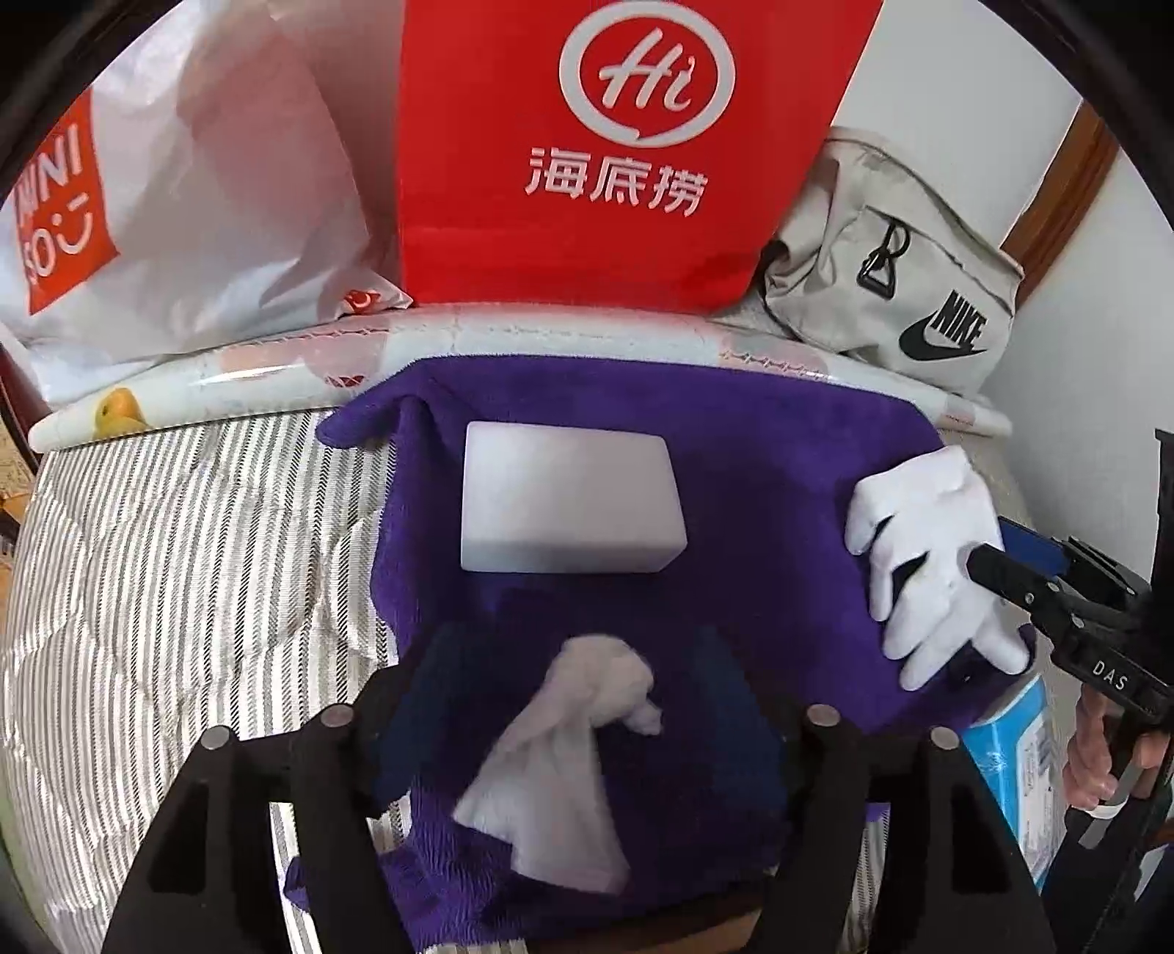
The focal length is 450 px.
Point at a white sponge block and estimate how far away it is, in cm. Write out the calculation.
Location: (569, 506)
Edges: (462, 496), (679, 503)
Size in pixels = √((679 − 462)² + (503 − 496)²) = 217 px
Actual size ≈ 8.0 cm
Depth = focal length × actual size / size in pixels = 450 × 8.0 / 217 = 16.6 cm
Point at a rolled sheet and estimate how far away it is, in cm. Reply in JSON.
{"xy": [220, 367], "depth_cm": 15.3}
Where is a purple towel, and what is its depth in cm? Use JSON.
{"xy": [770, 470], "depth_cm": 22.9}
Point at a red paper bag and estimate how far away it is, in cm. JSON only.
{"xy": [631, 147], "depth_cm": 16.9}
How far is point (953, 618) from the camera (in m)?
0.157
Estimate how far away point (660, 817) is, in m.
0.133
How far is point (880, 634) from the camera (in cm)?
19.4
